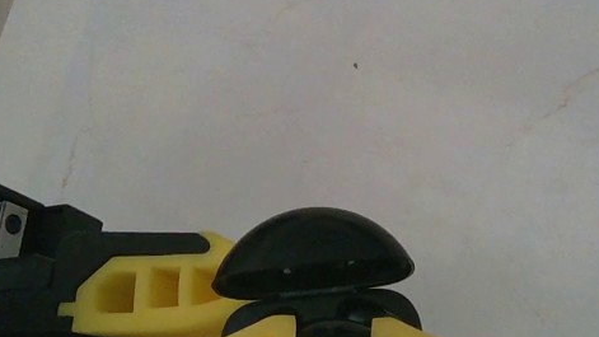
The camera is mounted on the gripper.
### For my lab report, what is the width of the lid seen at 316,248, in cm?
Around 1.9 cm

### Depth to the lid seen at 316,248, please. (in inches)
Around 4.4 in

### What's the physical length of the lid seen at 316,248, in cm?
Around 4.0 cm

